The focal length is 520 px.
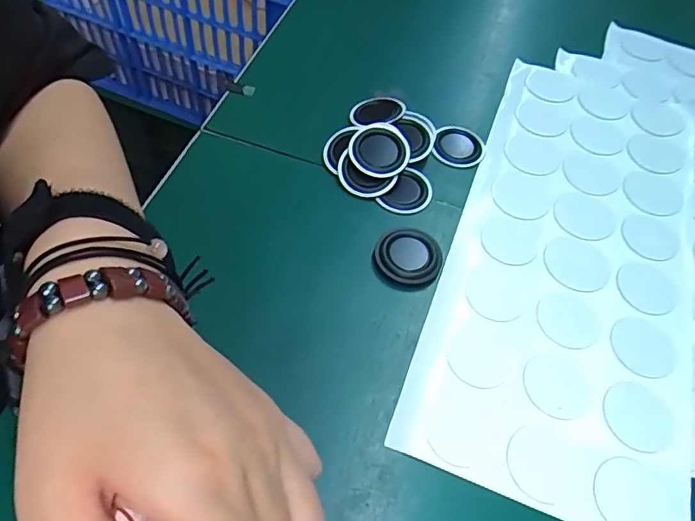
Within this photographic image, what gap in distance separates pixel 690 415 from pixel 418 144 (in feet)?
0.707

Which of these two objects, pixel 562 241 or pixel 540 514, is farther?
pixel 562 241

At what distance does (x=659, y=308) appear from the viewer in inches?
11.60

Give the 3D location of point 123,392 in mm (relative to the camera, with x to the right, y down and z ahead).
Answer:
(-63, 37, 146)

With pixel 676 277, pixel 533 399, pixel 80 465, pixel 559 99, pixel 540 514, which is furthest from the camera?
pixel 559 99

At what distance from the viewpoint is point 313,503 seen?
171 millimetres

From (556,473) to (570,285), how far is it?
0.351 feet

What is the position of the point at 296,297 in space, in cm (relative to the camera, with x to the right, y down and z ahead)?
(-3.0, 2.1, 30.0)

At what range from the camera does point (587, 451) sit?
0.248m

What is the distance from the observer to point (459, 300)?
0.285 metres

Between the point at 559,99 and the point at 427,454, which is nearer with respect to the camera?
the point at 427,454

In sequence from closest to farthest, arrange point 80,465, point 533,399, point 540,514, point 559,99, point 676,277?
1. point 80,465
2. point 540,514
3. point 533,399
4. point 676,277
5. point 559,99

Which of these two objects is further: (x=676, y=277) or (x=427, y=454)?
(x=676, y=277)

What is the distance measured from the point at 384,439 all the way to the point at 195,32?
0.615 meters

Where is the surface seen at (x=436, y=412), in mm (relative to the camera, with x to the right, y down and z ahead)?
(44, 75, 254)

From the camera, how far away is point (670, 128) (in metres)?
0.375

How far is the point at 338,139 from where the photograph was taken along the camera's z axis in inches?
13.54

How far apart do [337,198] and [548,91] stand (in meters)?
0.189

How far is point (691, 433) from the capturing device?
0.257 meters

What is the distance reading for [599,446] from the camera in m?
0.250

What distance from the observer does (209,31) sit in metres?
0.662

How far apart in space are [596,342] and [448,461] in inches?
4.21

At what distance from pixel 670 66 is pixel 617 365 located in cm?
28.0
